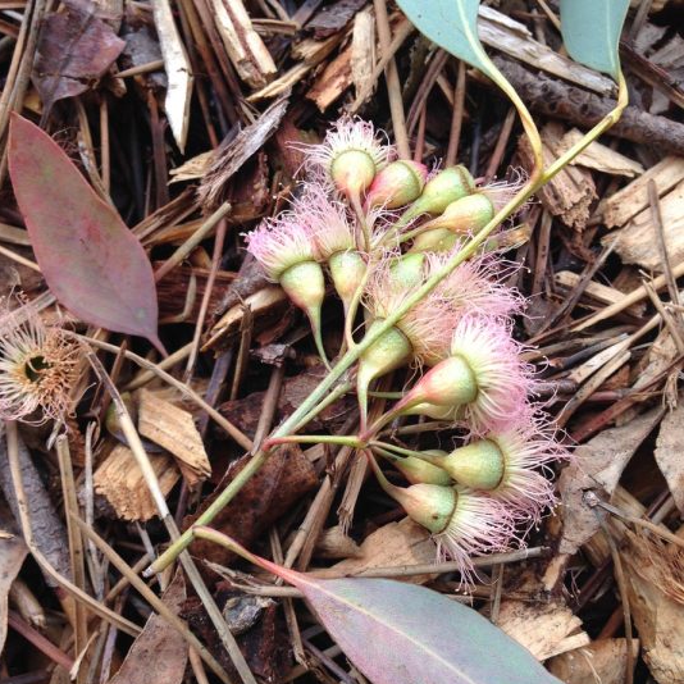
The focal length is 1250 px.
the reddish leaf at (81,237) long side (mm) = 68
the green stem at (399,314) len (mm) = 156
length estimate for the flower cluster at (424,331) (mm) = 106
